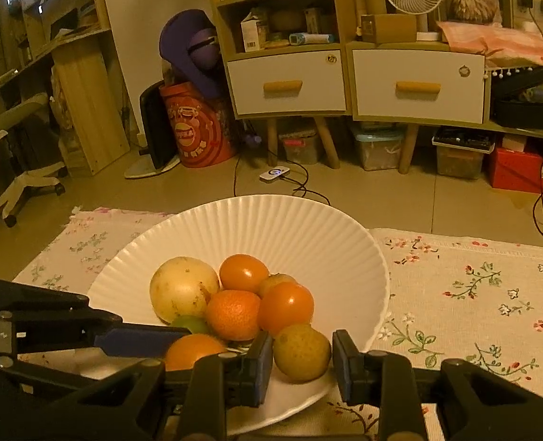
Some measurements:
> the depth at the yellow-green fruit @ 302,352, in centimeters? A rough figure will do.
Roughly 14cm
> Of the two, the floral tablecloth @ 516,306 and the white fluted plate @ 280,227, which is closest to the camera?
The floral tablecloth
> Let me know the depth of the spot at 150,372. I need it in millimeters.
Roughly 85mm
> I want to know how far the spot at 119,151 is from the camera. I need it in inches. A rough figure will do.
Roughly 69in
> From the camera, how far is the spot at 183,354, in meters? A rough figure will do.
Roughly 0.15m
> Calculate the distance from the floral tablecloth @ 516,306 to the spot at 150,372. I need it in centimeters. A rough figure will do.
Roughly 23cm
